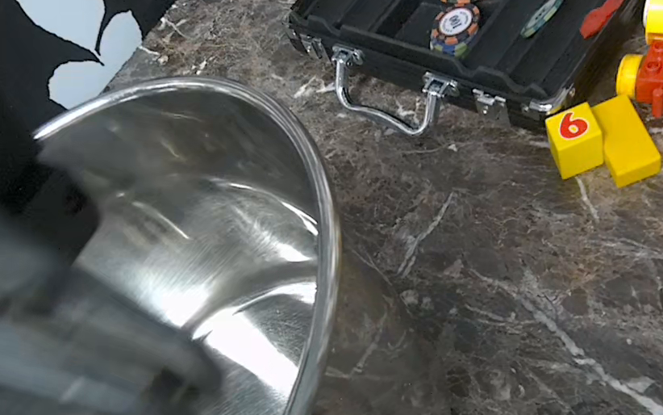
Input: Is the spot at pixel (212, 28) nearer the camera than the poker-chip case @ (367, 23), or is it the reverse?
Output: poker-chip case @ (367, 23)
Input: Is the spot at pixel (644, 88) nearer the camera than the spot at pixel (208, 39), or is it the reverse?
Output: spot at pixel (644, 88)
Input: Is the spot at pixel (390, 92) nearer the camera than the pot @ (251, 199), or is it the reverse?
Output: pot @ (251, 199)
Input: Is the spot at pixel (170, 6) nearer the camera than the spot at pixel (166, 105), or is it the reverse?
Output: spot at pixel (166, 105)
